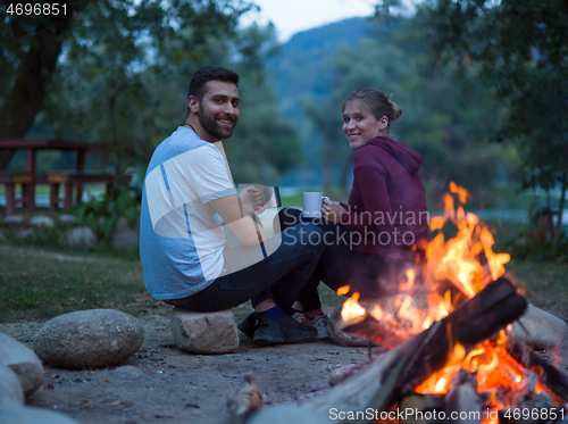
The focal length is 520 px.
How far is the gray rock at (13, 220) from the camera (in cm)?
954.7
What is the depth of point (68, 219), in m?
9.680
